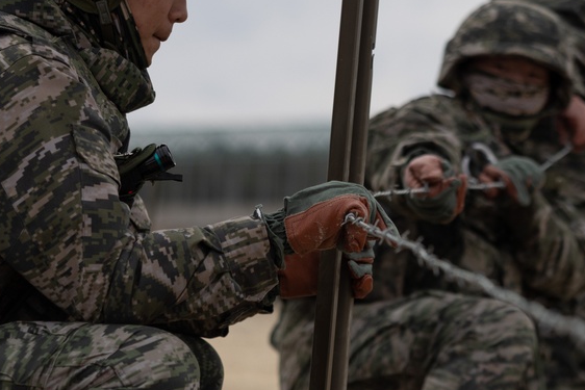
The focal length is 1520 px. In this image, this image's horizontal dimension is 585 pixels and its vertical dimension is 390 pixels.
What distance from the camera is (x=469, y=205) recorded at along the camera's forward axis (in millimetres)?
4778

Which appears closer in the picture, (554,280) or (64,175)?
(64,175)

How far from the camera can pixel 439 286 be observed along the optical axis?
481 centimetres

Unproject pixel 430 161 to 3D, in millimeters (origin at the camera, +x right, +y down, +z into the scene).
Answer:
(390, -94, 4301)

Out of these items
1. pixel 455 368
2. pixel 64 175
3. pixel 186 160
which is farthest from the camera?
pixel 186 160

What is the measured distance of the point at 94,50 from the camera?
3.45m

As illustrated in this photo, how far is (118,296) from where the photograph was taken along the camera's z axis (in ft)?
10.5

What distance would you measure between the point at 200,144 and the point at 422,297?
1795cm

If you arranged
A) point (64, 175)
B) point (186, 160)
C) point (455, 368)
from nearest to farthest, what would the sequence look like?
point (64, 175)
point (455, 368)
point (186, 160)

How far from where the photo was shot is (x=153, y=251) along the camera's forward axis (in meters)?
3.20

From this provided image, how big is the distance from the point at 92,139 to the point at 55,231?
8.8 inches

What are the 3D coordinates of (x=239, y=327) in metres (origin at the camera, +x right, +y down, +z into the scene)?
(-0.66, 1.65, 19.09)

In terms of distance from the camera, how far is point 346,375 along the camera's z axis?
12.3 ft

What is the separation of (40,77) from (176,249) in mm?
459

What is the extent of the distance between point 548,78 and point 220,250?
215 cm

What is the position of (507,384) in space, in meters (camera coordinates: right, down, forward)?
(0.61, 0.54, 4.36)

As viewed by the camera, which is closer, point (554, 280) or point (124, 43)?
point (124, 43)

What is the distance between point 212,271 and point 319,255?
570mm

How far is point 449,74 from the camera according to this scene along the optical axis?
5.06 metres

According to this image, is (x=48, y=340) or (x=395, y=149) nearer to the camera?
(x=48, y=340)

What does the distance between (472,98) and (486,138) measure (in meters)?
0.18

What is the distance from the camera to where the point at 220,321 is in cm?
343

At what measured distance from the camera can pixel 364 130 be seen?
3.73m
